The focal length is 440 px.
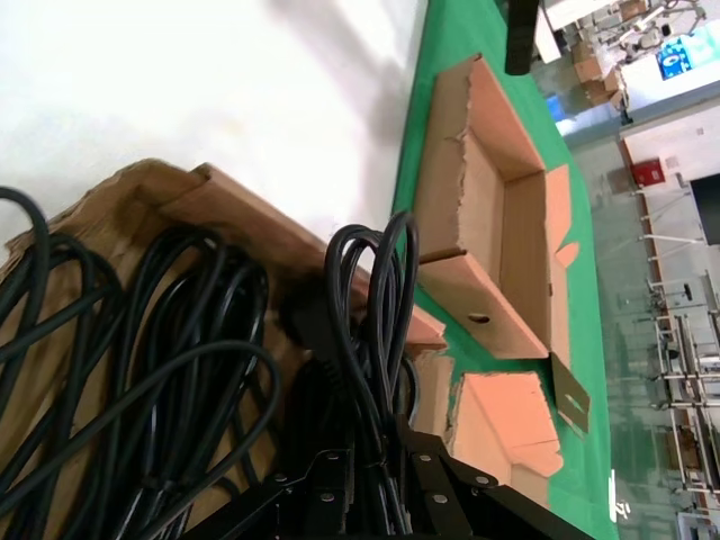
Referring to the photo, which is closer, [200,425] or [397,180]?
[200,425]

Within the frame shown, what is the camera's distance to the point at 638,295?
197.31 inches

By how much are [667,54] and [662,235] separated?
7.392 ft

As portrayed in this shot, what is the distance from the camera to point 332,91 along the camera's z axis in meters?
0.344

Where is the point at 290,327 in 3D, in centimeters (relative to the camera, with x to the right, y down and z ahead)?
(-3.8, 3.0, 23.7)

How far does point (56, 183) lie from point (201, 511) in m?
0.146

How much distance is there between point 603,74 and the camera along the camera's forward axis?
18.796 feet

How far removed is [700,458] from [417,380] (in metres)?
5.535

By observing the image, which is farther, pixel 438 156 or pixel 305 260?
pixel 438 156

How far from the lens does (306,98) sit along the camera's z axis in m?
0.316

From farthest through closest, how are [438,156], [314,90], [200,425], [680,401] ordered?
[680,401], [438,156], [314,90], [200,425]

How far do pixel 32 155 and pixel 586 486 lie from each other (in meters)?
0.649

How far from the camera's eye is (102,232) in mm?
177

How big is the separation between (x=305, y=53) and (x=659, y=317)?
6.143 m

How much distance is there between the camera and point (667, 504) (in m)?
3.906

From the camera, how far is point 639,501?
3395mm

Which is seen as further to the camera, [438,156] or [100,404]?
[438,156]

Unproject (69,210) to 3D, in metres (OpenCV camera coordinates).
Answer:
(-0.097, -0.020, 0.144)

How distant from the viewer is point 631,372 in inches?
161.02

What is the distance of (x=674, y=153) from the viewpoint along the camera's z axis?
5.720m

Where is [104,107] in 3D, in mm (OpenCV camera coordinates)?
(-117, -75, 198)

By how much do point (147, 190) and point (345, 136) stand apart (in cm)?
19.4

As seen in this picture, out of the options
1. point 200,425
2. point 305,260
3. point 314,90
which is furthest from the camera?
point 314,90
